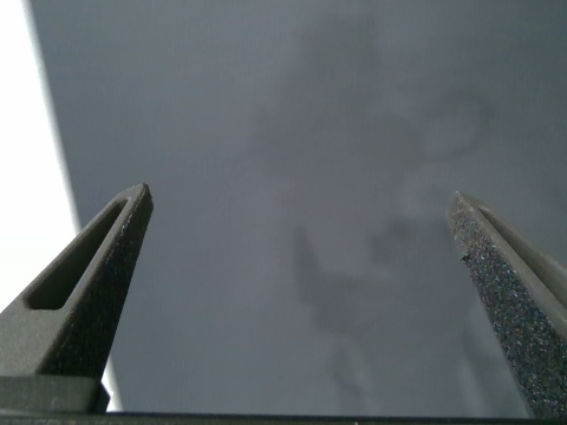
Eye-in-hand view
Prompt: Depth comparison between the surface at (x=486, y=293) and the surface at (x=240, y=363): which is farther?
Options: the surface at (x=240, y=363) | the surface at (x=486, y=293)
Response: the surface at (x=240, y=363)

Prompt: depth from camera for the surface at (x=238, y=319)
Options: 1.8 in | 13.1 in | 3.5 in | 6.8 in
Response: 13.1 in

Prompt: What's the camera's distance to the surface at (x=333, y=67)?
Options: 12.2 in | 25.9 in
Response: 12.2 in

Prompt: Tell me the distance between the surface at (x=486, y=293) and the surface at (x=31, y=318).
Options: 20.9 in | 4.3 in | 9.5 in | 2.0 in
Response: 4.3 in

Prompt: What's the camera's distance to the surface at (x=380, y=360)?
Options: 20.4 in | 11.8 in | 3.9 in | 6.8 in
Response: 11.8 in

